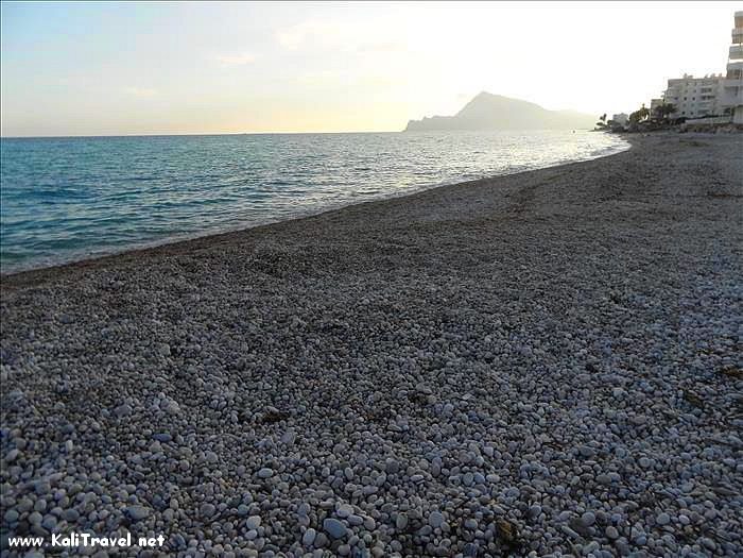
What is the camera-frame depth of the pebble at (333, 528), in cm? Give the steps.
Opposite edges: (322, 528), (347, 528)
Actual span parallel to the image plane ≈ 19.1 cm
Apparent span = 347 - 322 = 25 px
Focal length ≈ 460 px
Depth = focal length * actual span / apparent span = 460 * 19.1 / 25 = 351.4 cm
